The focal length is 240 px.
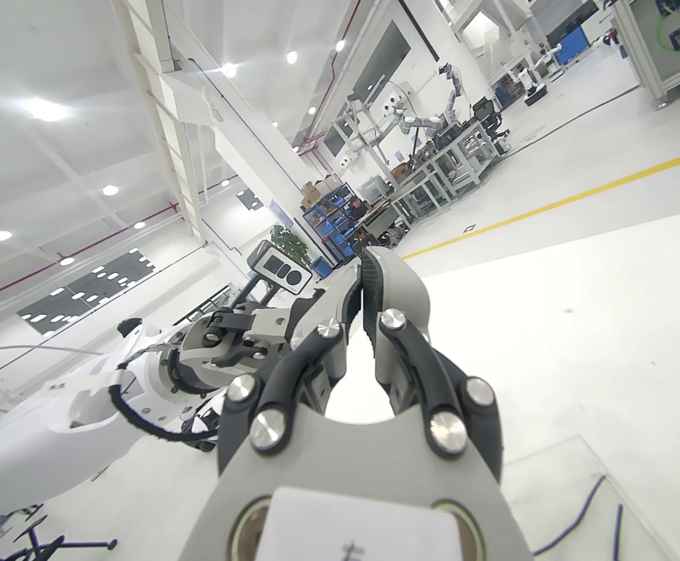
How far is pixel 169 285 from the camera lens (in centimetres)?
539.0

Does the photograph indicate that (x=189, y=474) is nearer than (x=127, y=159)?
Yes

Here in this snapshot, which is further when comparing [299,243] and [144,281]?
[144,281]

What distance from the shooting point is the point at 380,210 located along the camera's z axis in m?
4.150

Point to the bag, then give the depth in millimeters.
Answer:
(579, 516), 180 millimeters

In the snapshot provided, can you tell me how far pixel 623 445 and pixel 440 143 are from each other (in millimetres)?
4181

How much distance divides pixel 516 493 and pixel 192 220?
6.989 meters

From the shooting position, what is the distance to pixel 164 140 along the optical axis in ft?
12.624

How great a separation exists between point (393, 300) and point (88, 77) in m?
4.618

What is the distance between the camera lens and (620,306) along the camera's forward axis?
285mm

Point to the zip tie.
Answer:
(362, 249)

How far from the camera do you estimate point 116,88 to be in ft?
9.817

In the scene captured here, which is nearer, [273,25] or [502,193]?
[502,193]

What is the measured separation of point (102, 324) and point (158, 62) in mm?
4976

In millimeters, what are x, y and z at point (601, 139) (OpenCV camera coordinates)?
(2318, -1183, 2276)

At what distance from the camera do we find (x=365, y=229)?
4.262 m

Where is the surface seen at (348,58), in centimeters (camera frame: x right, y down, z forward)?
(-25.3, -423.3, 490.2)

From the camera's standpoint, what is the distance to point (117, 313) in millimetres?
4868

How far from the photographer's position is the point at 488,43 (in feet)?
15.310
